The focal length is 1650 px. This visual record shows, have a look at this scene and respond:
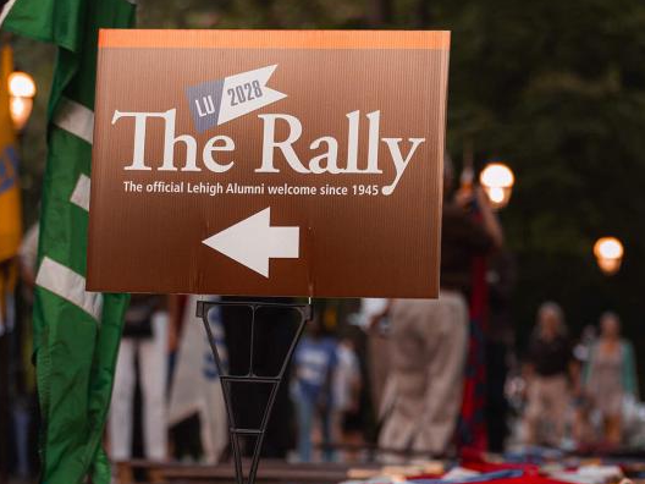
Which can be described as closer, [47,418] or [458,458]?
[47,418]

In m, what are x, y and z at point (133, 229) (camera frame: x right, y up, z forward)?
(-0.55, 0.04, 4.82)

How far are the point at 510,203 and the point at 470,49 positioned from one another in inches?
108

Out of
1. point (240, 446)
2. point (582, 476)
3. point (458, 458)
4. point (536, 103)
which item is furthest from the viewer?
point (536, 103)

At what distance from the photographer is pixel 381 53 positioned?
4.84m

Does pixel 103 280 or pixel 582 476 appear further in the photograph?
pixel 582 476

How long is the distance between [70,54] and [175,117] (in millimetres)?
1008

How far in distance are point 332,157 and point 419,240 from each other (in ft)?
1.14

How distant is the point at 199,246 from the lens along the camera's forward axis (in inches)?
188

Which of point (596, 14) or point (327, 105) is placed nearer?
point (327, 105)

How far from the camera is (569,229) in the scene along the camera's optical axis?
29076 millimetres

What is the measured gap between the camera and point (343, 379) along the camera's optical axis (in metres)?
21.1

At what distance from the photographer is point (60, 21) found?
225 inches

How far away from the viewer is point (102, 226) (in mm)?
4829

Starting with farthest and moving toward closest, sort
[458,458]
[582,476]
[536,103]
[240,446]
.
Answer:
[536,103]
[458,458]
[582,476]
[240,446]

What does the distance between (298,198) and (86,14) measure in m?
1.54

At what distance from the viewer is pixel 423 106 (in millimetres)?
4776

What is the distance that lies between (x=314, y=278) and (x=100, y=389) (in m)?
1.27

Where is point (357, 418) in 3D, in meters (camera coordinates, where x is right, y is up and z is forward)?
(0.46, -2.35, 22.04)

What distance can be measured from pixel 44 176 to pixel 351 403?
16.3 m

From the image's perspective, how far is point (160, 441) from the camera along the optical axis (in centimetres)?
1255

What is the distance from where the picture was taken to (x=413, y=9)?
28.5 m

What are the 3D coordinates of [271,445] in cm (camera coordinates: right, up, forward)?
(-38, -151, 1225)
